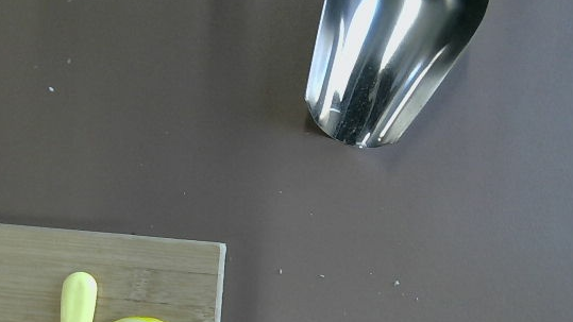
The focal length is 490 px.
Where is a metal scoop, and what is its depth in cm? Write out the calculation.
Position in the image: (399, 20)
Opposite edges: (318, 30), (455, 59)
Size in pixels = √((455 - 318)² + (59 - 30)²) = 140 px
True size ≈ 8.9 cm
Distance = focal length × true size / size in pixels = 490 × 8.9 / 140 = 31.1 cm
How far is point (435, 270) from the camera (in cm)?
34.2
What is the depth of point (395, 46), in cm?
31.8
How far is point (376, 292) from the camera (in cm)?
34.3
